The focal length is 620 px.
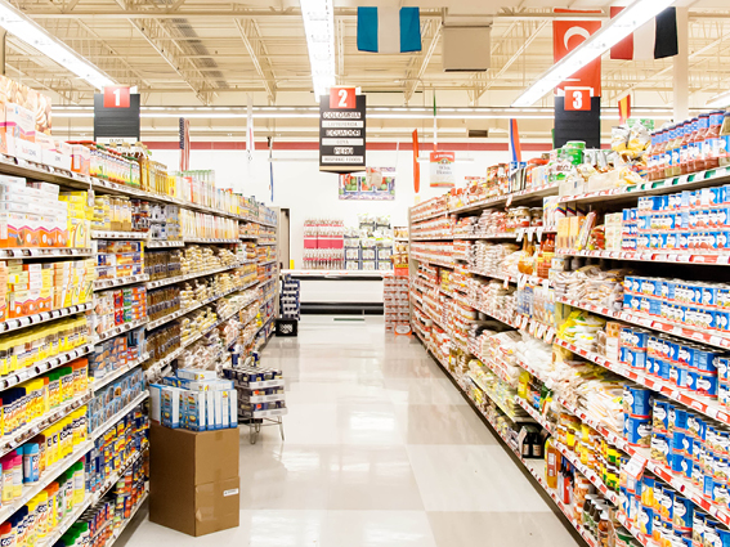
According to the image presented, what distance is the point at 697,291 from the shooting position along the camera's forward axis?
2876 mm

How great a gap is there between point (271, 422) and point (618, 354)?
3.76 metres

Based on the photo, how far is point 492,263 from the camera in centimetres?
651

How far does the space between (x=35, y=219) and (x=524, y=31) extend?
1136 centimetres

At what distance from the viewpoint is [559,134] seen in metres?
8.15

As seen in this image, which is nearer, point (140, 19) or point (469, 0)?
point (469, 0)

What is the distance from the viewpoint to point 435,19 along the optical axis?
1181 centimetres

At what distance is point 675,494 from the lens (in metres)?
3.08

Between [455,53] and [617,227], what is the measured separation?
16.5 feet

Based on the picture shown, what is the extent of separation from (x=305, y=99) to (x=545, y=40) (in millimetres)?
7183

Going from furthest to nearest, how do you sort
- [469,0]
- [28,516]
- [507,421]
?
[469,0] → [507,421] → [28,516]

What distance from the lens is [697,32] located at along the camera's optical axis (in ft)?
44.6

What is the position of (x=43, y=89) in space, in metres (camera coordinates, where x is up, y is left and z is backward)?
(4.95, 8.64, -16.12)

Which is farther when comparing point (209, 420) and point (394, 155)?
point (394, 155)

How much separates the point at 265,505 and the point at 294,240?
46.7 feet

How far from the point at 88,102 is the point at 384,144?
29.6 ft

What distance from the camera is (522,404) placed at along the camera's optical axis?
5318 millimetres

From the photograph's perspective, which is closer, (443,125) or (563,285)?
(563,285)

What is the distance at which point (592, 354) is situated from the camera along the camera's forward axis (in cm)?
398

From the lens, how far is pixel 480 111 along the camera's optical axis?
14264mm

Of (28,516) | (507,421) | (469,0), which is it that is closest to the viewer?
(28,516)

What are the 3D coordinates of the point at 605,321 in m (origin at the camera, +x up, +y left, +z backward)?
(-0.31, -1.58, -4.15)

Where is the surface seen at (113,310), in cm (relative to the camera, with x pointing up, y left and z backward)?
(-24, 162, -391)
